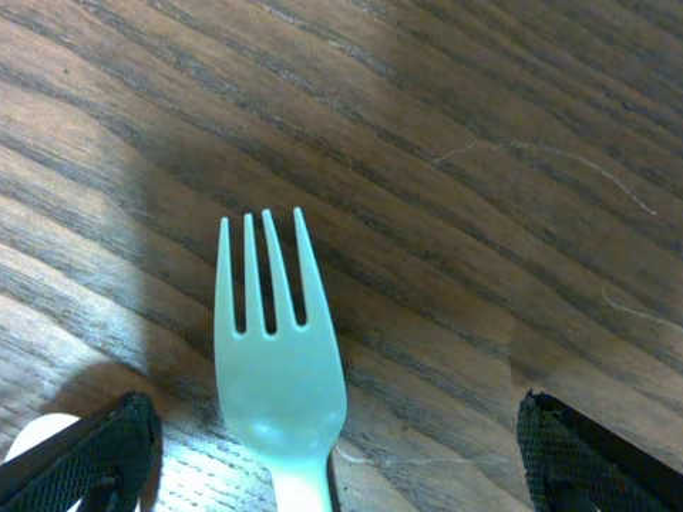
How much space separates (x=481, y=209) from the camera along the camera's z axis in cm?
10.0

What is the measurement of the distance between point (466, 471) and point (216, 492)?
0.196ft

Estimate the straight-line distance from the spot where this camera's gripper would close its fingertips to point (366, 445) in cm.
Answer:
1.9

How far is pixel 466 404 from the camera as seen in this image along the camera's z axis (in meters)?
0.108

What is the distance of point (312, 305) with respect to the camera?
0.312 ft

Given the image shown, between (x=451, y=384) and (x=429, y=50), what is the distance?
0.239 feet

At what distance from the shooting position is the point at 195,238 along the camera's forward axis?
0.323ft

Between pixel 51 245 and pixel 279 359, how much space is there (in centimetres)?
5.5

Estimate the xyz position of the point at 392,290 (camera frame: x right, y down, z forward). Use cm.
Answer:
(1.1, 0.8, 10.2)

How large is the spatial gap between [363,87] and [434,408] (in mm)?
73

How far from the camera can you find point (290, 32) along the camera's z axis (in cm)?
9.2

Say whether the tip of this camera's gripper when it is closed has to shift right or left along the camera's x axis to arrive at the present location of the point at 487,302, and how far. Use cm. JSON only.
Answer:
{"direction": "right", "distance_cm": 3.5}

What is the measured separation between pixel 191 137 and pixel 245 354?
46 millimetres

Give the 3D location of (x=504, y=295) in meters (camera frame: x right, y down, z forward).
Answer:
(0.036, 0.009, 0.103)

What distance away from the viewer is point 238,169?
0.096 m

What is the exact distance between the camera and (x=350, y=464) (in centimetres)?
10.9

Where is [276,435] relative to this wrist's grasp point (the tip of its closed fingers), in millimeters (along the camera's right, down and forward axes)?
(-10, 3, -2)

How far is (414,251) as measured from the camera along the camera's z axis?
10.1 cm

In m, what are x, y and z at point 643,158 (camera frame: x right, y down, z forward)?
(0.064, -0.021, 0.099)

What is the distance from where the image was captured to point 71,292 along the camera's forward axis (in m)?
0.099

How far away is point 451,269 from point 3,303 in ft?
0.324

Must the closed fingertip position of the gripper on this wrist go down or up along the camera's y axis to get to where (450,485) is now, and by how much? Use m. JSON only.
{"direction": "down", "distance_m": 0.022}
